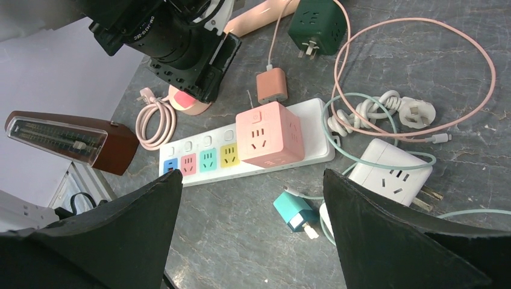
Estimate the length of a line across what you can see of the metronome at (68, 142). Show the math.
Physical size ≈ 8.3 cm
Edges: (65, 157), (76, 116)
Apparent size = sqrt((76 - 65)^2 + (157 - 116)^2) = 42 px
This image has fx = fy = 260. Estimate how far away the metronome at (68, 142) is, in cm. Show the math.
Distance = focal length * physical size / apparent size = 260 * 8.3 / 42 = 51.4 cm
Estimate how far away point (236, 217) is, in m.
0.389
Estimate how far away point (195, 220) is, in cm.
42.9
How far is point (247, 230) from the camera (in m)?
0.374
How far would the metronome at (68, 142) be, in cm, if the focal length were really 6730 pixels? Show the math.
Distance = focal length * physical size / apparent size = 6730 * 8.3 / 42 = 1330.0 cm
